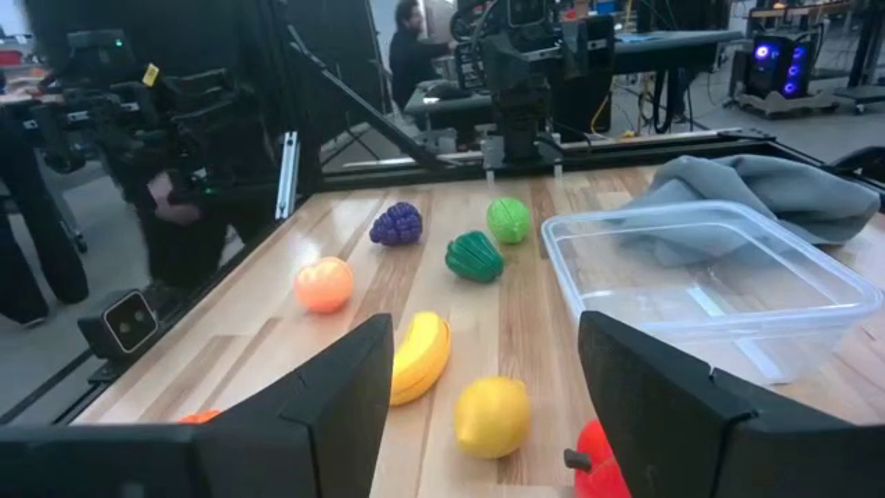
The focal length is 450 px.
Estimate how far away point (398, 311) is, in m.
0.42
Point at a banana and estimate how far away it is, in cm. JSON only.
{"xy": [422, 353], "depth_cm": 31.3}
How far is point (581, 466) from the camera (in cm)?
21.5
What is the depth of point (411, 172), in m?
0.76
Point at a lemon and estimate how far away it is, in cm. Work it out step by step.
Position in the image: (492, 408)
Opposite edges: (492, 378), (492, 458)
Apparent size = 458 - 378 = 80 px
True size ~ 4.3 cm
Depth = focal length * true size / apparent size = 450 * 4.3 / 80 = 24.2 cm
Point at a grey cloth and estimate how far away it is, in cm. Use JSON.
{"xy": [822, 206], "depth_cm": 41.0}
